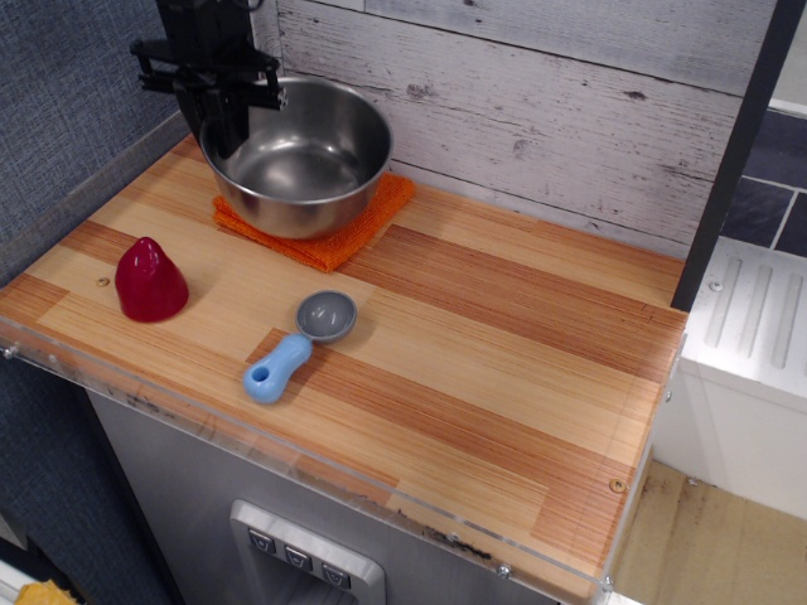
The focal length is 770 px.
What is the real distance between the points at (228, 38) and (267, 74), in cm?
3.6
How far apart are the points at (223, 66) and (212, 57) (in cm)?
0.8
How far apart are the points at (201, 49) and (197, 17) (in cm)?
2.0
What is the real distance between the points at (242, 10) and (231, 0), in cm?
1.4
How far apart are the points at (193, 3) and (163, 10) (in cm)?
2.3
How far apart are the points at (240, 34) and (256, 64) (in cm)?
3.7
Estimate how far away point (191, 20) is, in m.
0.435
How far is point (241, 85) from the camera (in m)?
0.470
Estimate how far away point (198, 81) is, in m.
0.478
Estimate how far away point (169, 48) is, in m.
0.473
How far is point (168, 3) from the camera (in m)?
0.422
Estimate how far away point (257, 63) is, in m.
0.450
